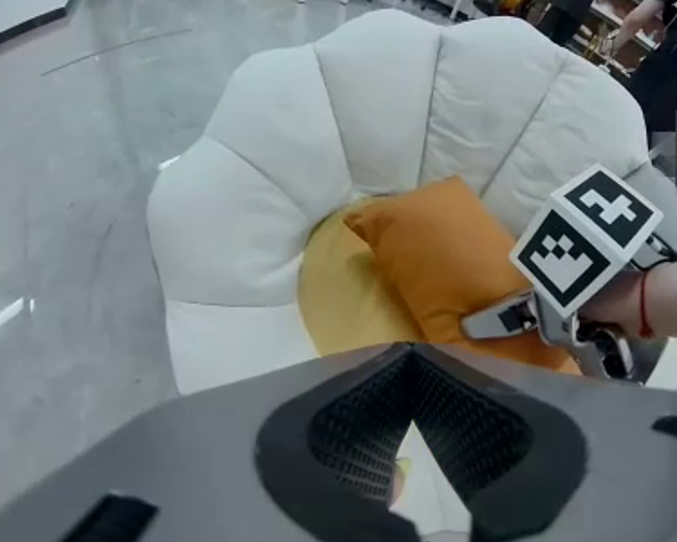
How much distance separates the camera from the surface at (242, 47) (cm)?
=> 118.8cm
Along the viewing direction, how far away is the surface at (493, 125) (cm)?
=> 36.8cm
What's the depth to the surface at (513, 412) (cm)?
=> 5.9cm
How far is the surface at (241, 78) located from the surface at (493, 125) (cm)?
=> 42.8cm
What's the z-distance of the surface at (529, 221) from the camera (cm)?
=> 39.8cm
